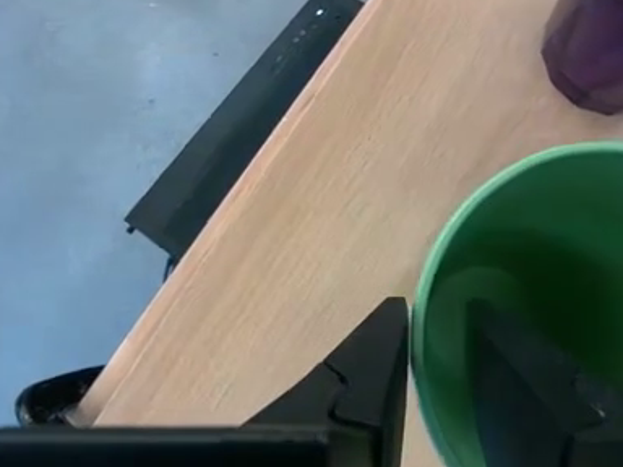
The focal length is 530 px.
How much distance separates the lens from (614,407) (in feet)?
0.189

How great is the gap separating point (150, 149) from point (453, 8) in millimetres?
1139

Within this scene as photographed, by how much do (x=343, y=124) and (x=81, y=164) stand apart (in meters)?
1.193

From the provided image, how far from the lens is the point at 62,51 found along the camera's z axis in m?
1.345

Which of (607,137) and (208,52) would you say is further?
(208,52)

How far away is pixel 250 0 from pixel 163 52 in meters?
0.245

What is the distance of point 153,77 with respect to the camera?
1313 mm

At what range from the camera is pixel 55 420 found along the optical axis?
0.339 metres

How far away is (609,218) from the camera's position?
0.393ft

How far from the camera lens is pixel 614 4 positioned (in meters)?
0.166

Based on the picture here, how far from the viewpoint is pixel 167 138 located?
1288mm

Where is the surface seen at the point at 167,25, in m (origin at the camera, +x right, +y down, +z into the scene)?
(-0.339, -0.503, 1.330)

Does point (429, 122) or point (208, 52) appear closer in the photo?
point (429, 122)

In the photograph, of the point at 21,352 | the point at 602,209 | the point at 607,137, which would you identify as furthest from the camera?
the point at 21,352

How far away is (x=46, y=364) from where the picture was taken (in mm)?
1241

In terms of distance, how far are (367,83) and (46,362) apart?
1.218 metres

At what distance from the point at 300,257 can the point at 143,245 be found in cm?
109.1

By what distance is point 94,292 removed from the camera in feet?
4.112

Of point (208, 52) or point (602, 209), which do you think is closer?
point (602, 209)

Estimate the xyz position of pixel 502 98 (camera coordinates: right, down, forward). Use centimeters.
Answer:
(8.8, -6.3, 23.1)

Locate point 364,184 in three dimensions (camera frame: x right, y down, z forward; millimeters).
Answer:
(24, -22, 232)

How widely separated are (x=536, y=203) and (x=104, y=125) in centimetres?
131.8

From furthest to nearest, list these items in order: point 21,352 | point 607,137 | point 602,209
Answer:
point 21,352
point 607,137
point 602,209
